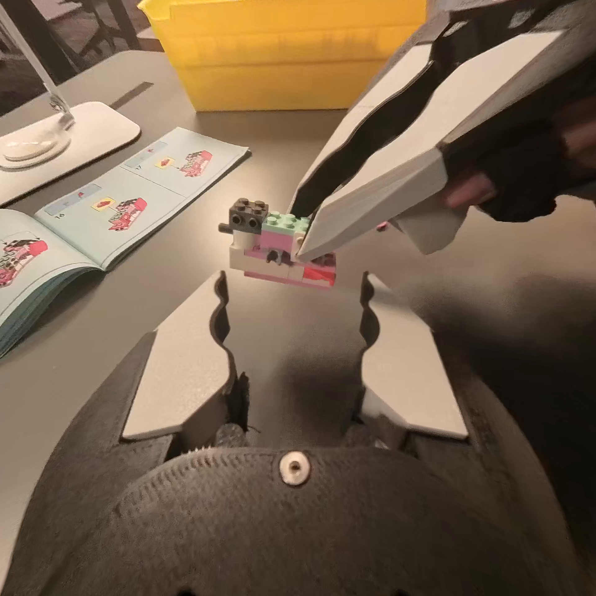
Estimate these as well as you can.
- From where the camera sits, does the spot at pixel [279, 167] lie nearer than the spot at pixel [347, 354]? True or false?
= false
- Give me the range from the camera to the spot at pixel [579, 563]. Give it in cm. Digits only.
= 11.0
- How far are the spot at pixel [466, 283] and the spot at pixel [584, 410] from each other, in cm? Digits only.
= 9.2
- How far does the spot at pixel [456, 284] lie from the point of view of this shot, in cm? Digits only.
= 18.4
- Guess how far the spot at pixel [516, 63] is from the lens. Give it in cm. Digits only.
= 7.5
